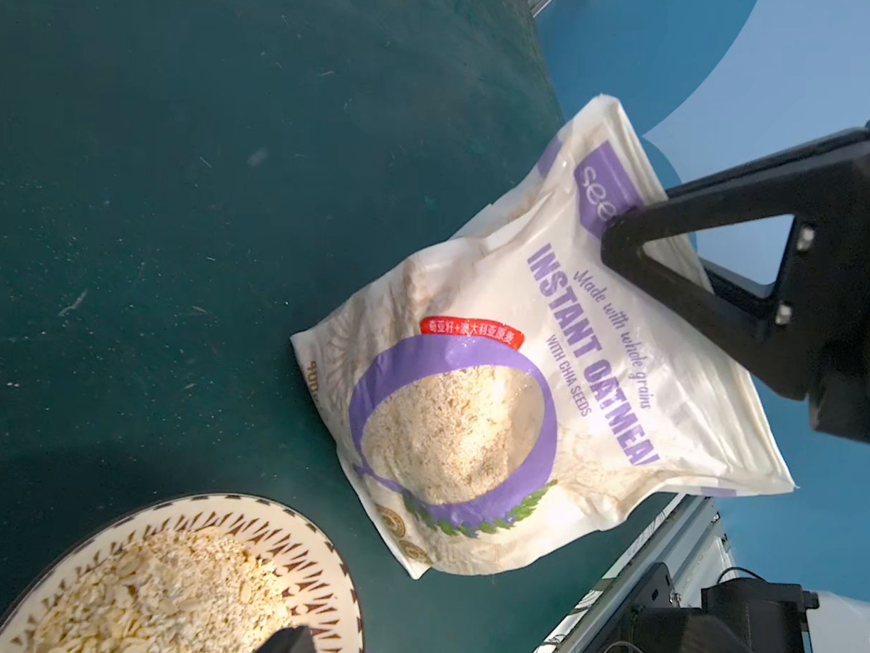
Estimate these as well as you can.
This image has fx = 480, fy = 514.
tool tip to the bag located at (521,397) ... 9.6 cm
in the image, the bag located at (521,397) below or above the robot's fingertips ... above
